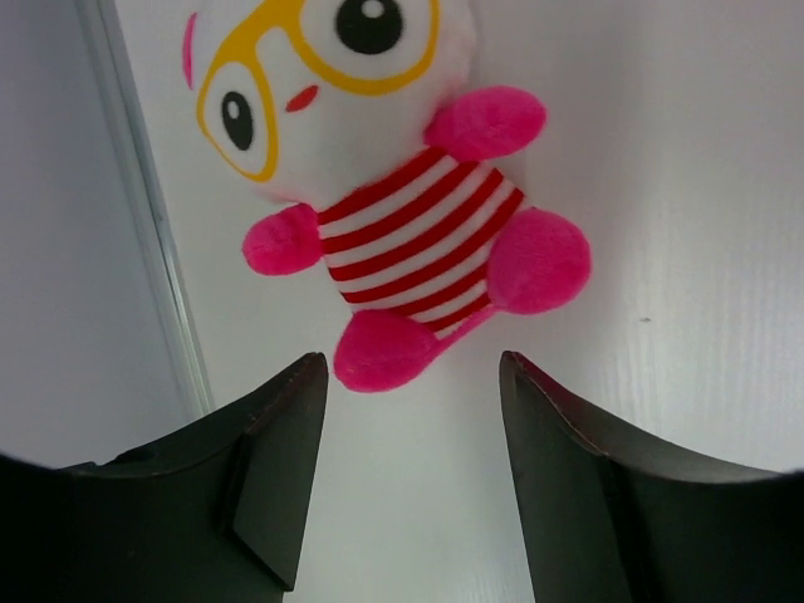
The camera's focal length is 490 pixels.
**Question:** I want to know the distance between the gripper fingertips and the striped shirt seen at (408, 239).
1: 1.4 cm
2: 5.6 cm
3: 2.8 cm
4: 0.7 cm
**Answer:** 2: 5.6 cm

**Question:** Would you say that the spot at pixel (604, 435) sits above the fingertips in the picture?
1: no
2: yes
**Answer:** 1: no

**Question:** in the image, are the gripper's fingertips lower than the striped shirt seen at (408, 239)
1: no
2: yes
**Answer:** 2: yes

